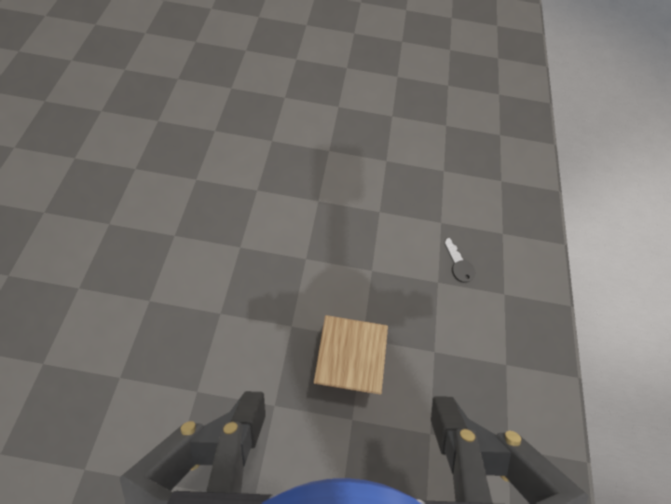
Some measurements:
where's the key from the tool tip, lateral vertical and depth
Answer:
Right 9.6 cm, then up 1.3 cm, then forward 15.4 cm
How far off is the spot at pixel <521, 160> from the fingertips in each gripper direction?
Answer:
Right 17.5 cm, then up 10.0 cm, then forward 23.2 cm
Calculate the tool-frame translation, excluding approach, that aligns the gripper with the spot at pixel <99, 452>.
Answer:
Left 16.8 cm, then down 9.2 cm
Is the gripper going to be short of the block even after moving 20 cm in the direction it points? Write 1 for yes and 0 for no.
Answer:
0
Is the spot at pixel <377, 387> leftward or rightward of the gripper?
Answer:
Right
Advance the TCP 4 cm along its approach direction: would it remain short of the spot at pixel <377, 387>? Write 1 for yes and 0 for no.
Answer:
1
